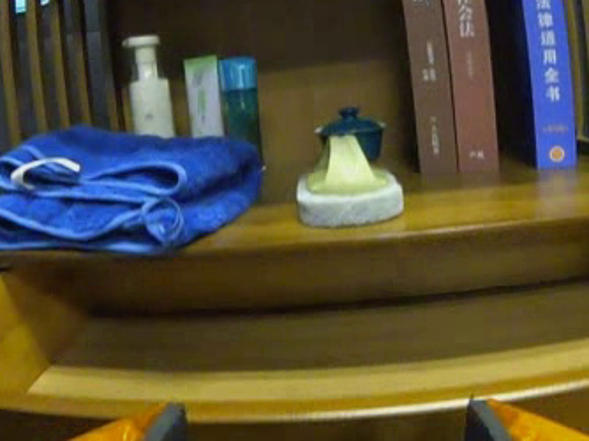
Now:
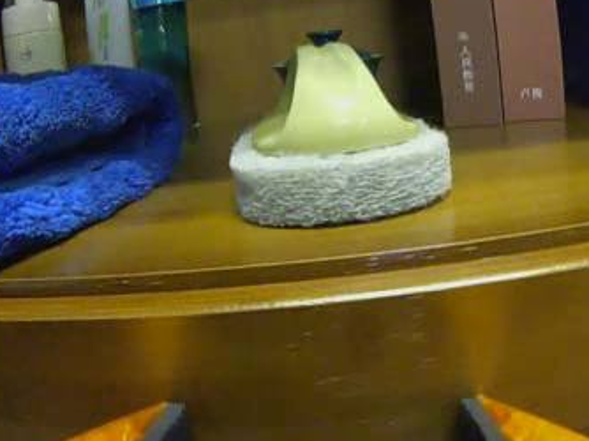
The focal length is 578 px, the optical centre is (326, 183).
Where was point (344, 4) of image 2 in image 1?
[362, 83]
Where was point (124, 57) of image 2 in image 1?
[216, 122]
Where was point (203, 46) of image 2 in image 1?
[267, 110]
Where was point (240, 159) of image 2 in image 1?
[301, 196]
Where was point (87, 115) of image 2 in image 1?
[221, 169]
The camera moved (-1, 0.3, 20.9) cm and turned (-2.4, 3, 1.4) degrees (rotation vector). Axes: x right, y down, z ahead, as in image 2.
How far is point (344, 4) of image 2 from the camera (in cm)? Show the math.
Same point in image 1: (362, 83)
Lens distortion: too large to triangulate
Depth by eye ≈ 45.6 cm
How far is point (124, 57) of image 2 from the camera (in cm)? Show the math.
Same point in image 1: (216, 122)
Lens distortion: too large to triangulate
Depth by eye ≈ 36.1 cm
